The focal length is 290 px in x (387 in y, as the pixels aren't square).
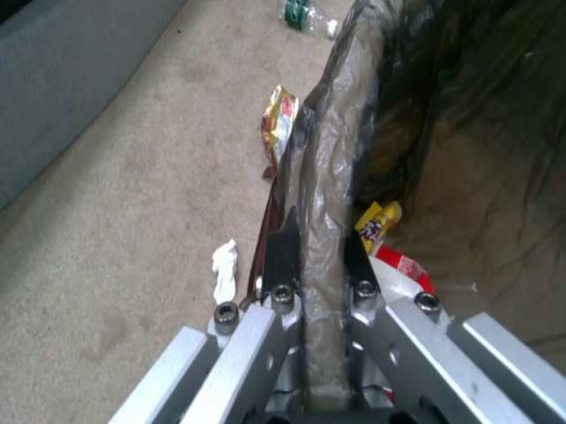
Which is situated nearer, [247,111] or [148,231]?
[148,231]

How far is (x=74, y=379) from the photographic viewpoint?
1.267ft

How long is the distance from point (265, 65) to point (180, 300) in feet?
1.670

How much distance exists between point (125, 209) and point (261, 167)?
26.1cm

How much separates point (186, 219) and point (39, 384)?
0.263m

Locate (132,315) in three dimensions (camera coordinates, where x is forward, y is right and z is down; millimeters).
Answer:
(439, -229, 117)

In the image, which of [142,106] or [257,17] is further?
[257,17]

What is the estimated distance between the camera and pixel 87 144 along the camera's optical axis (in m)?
0.587

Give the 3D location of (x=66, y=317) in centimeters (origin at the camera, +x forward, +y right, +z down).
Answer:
(42.2, -31.9, 11.4)

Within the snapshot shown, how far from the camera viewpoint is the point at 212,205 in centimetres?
54.2

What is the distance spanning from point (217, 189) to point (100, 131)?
283 mm

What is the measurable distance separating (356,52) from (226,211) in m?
0.447

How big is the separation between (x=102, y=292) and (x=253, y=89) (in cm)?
46.1

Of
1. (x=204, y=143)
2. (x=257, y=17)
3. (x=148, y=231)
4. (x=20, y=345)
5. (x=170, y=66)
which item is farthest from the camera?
(x=257, y=17)

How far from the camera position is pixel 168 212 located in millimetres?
527

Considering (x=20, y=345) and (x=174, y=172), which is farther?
(x=174, y=172)

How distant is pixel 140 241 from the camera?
19.50 inches

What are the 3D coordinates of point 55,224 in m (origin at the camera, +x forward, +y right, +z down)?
(0.491, -0.390, 0.013)

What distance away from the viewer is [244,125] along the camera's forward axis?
64.4cm

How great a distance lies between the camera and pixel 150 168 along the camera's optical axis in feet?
1.865

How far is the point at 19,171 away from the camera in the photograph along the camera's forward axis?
502 millimetres

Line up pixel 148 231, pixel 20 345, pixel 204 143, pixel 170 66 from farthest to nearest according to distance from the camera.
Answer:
pixel 170 66 → pixel 204 143 → pixel 148 231 → pixel 20 345

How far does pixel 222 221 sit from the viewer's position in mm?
529
